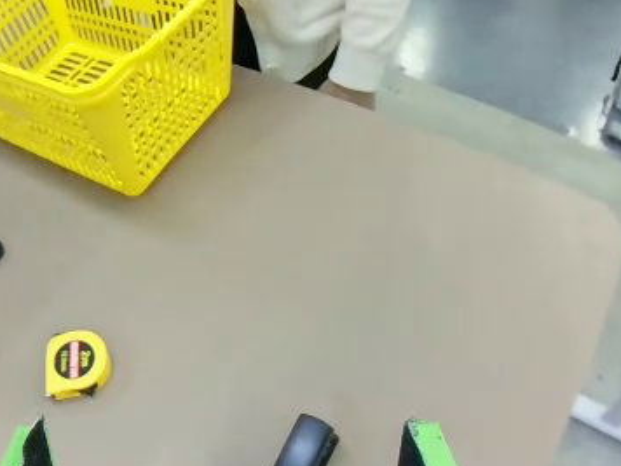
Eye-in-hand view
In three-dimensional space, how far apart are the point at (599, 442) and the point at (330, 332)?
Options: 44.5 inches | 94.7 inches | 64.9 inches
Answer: 44.5 inches
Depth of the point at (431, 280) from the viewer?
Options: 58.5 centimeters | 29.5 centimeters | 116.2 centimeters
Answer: 58.5 centimeters
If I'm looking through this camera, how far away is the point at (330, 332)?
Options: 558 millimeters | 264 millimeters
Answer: 558 millimeters
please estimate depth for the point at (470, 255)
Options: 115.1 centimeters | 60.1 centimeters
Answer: 60.1 centimeters
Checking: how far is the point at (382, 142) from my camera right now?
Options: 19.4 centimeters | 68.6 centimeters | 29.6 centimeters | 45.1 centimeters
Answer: 68.6 centimeters
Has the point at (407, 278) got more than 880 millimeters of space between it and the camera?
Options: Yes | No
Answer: No
